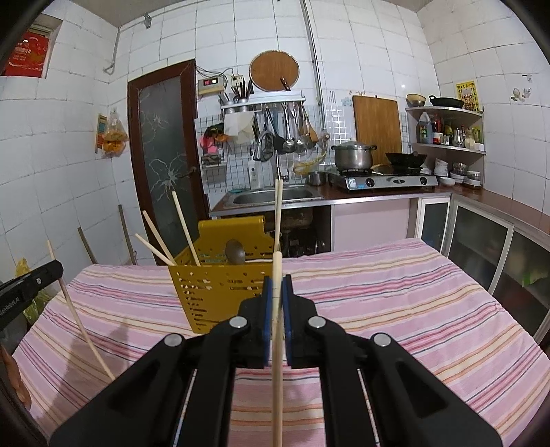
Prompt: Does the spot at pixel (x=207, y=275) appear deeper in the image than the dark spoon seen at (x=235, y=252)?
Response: No.

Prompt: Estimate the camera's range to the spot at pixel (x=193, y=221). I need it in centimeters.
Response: Approximately 164.0 centimetres.

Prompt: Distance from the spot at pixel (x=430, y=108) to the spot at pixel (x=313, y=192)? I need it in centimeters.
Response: Approximately 126.6 centimetres.

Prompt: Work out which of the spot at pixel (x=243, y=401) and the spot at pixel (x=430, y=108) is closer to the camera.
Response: The spot at pixel (x=243, y=401).

